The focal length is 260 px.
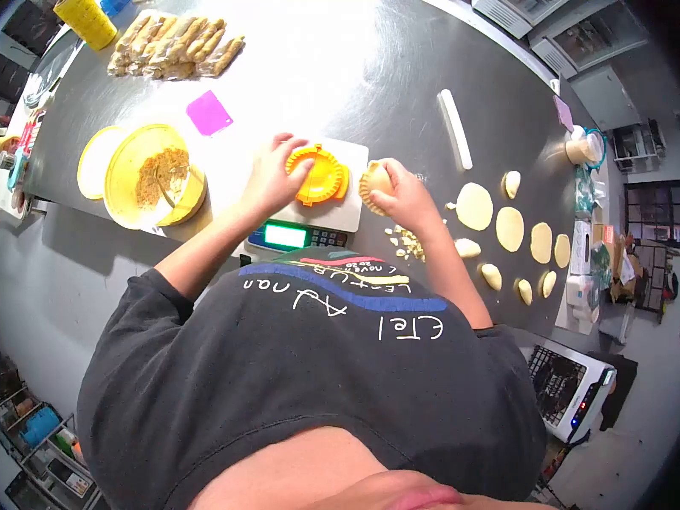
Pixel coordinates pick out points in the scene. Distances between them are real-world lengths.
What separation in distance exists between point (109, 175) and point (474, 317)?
0.659 metres

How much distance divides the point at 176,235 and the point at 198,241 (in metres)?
0.274

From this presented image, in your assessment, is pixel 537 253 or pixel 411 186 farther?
pixel 537 253

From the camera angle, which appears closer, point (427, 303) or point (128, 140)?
point (427, 303)

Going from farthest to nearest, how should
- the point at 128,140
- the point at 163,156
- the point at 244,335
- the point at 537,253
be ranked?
the point at 537,253, the point at 163,156, the point at 128,140, the point at 244,335

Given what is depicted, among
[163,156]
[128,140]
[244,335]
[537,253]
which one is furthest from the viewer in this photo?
[537,253]

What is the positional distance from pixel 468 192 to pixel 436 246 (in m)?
0.358

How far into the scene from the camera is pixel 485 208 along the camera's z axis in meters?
0.600

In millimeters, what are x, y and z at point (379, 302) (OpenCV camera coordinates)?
(35, 42, 225)

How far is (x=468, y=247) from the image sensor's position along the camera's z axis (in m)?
0.584

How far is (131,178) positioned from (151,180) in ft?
0.155

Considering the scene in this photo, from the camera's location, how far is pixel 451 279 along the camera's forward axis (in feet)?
1.090

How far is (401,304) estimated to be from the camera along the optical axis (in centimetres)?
22.2

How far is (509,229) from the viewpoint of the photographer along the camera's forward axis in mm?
621

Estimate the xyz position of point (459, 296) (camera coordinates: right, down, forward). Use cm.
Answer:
(16.7, 5.7, 33.2)

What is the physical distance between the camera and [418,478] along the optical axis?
81 mm

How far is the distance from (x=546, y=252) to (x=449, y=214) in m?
0.439

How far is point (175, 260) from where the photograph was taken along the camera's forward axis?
288mm

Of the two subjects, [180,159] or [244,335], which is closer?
[244,335]

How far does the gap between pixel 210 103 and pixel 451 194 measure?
0.600 m

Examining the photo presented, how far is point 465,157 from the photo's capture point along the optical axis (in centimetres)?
57.9

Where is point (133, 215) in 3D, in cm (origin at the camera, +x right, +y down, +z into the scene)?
(-38.6, -7.7, 37.3)

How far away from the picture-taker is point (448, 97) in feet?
1.833
